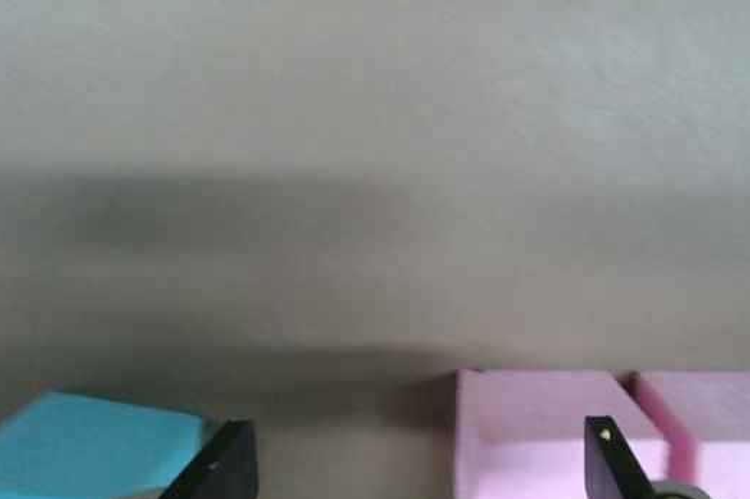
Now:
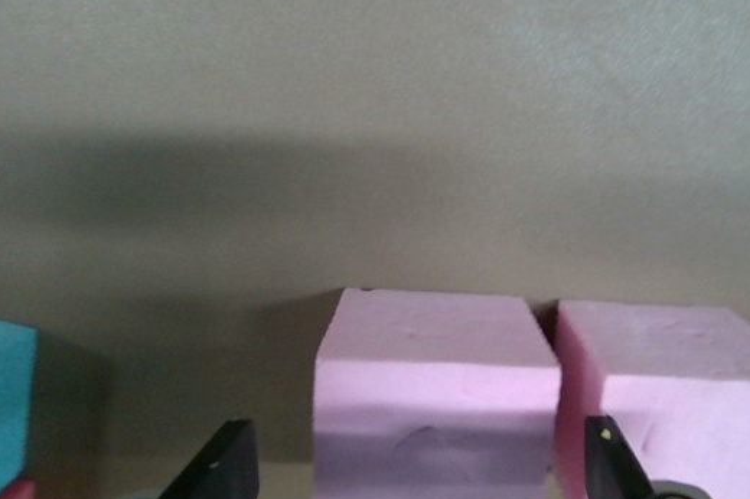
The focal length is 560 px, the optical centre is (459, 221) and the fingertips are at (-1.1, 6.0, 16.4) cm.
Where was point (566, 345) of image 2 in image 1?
[659, 417]
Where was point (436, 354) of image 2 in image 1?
[566, 431]
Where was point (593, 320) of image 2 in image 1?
[672, 390]
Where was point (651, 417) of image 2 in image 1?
[738, 477]
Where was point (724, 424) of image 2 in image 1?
out of view
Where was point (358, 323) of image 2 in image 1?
[490, 405]
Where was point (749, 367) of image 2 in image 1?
out of view
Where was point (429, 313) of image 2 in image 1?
[541, 392]
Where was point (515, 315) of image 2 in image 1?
[610, 389]
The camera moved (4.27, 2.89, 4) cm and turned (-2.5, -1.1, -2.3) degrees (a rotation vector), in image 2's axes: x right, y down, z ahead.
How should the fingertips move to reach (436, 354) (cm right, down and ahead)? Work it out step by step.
Match in image 1: (566, 431)
Lens distortion: small
Without the rotation = (566, 431) rotated by (2.5, 1.1, 2.3) degrees = (568, 409)
Shift in x = 568 - 436 = 132 px
Pixels from centre = 568 - 459 = 109 px
Depth = (focal length * move right - pixels from centre * move ahead) / shift = (560 * 4.27 - 109 * 4) / 132 = (2391.2 - 436) / 132 = 1955.2 / 132 = 14.8 cm
Right of the camera = (x - centre x) * depth / focal length = (436 - 459) * 14.8 / 560 = -0.6 cm
Down from the camera = (y - centre y) * depth / focal length = (354 - 221) * 14.8 / 560 = 3.5 cm
From the fingertips = (right, down, depth) - fingertips = (-0.6, 3.5, 14.8) - (-1.1, 6.0, 16.4) = (0.5, -2.5, -1.6) cm
Would the fingertips close on that exact spot? no
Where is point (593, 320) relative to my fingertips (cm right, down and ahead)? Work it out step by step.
Match in image 1: (672, 390)
Lens distortion: small
Without the rotation = (672, 390) rotated by (2.5, 1.1, 2.3) degrees = (675, 373)
Shift in x = 675 - 593 = 82 px
Pixels from centre = 675 - 459 = 216 px
Depth = (focal length * move right - pixels from centre * move ahead) / shift = (560 * 4.27 - 216 * 4) / 82 = (2391.2 - 864) / 82 = 1527.2 / 82 = 18.6 cm
Right of the camera = (x - centre x) * depth / focal length = (593 - 459) * 18.6 / 560 = 4.5 cm
Down from the camera = (y - centre y) * depth / focal length = (320 - 221) * 18.6 / 560 = 3.3 cm
From the fingertips = (right, down, depth) - fingertips = (4.5, 3.3, 18.6) - (-1.1, 6.0, 16.4) = (5.6, -2.7, 2.2) cm
Would the fingertips close on that exact spot? no
